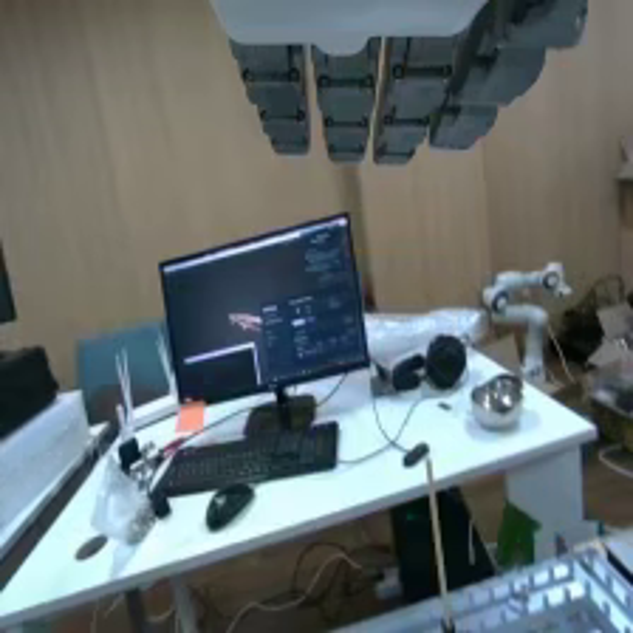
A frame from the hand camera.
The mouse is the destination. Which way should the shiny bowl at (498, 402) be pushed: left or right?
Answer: left
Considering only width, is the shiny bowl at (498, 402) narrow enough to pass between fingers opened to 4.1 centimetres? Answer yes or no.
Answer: No.
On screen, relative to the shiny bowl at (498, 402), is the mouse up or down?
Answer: down
